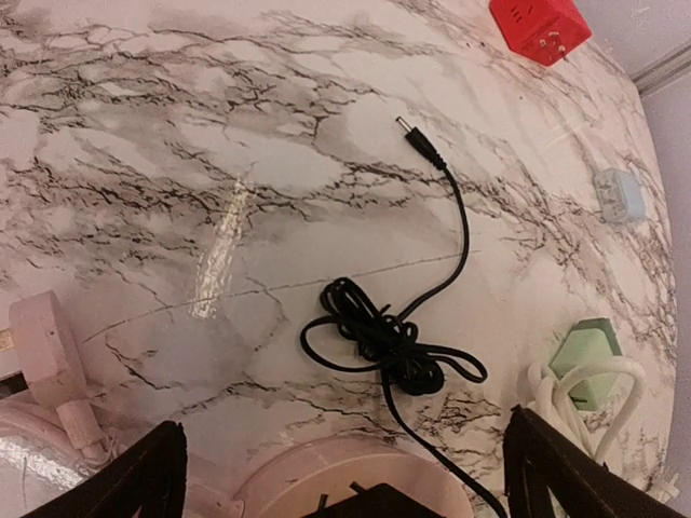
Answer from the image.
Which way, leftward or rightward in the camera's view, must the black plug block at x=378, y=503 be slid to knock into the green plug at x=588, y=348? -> rightward
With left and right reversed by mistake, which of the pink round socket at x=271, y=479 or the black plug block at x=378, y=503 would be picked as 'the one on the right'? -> the pink round socket
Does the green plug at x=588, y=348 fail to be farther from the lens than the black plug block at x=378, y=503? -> no
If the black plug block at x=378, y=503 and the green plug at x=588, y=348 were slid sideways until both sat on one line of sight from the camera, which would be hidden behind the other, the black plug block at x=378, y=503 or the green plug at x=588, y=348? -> the green plug
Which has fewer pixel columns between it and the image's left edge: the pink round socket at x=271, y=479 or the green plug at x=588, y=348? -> the pink round socket
